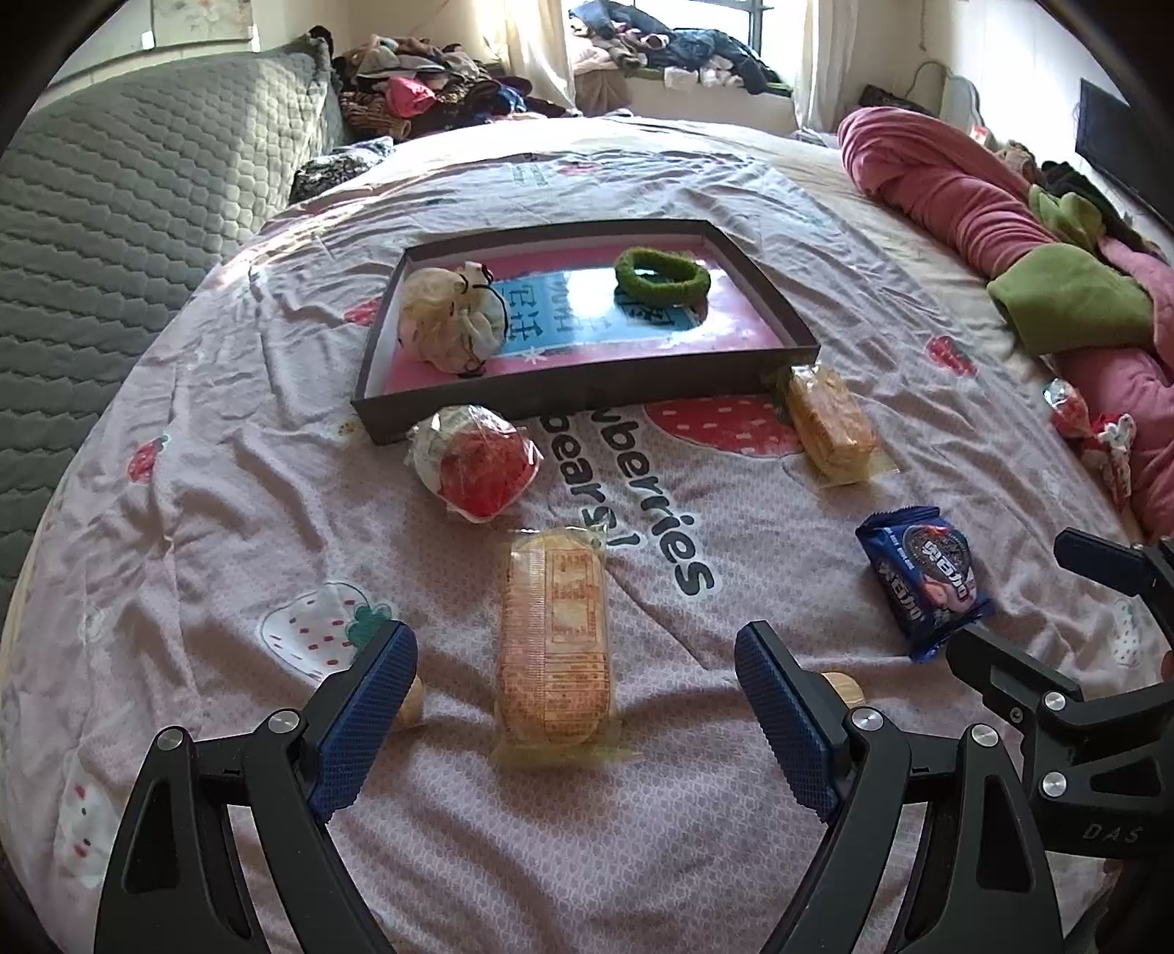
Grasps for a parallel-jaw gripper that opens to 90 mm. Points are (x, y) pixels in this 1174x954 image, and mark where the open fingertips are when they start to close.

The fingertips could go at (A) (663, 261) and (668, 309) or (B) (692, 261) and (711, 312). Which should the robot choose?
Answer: A

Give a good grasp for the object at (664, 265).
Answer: [[608, 276], [713, 289]]

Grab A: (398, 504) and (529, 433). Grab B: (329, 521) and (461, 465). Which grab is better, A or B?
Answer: A

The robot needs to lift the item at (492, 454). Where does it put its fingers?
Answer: [[415, 510], [542, 440]]

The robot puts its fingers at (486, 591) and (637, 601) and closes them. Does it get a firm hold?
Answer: Yes

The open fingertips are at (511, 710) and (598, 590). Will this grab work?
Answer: No

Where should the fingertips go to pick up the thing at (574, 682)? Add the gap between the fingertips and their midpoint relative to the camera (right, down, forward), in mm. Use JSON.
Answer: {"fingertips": [[481, 644], [635, 651]], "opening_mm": 63, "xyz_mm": [-10, 58, 176]}

